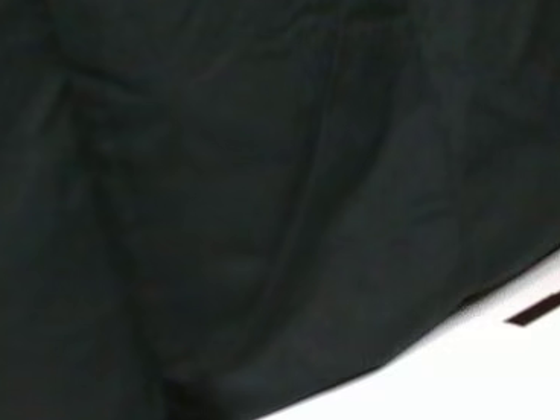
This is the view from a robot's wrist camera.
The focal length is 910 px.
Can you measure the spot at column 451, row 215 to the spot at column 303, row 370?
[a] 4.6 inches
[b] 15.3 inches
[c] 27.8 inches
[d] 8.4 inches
[a] 4.6 inches
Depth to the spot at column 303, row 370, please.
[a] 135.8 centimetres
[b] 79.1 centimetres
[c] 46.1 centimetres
[c] 46.1 centimetres
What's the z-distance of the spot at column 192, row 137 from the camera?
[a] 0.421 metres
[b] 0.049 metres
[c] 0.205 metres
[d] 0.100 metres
[a] 0.421 metres
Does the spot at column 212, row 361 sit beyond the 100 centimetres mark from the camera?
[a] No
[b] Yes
[a] No
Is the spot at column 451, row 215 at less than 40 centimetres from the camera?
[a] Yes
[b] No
[b] No
